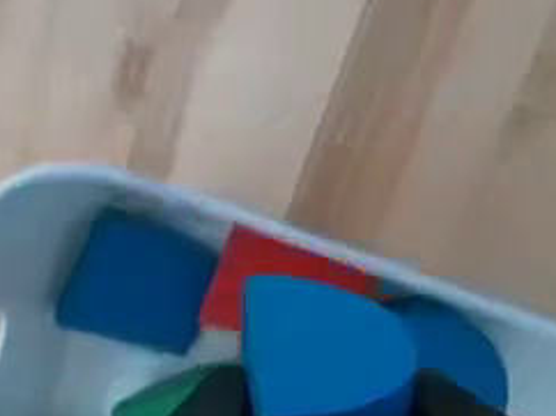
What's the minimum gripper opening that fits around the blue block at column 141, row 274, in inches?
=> 1.4
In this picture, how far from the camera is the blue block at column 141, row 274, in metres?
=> 0.193
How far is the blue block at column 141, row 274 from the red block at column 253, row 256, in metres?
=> 0.031
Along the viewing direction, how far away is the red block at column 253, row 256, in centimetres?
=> 18.4
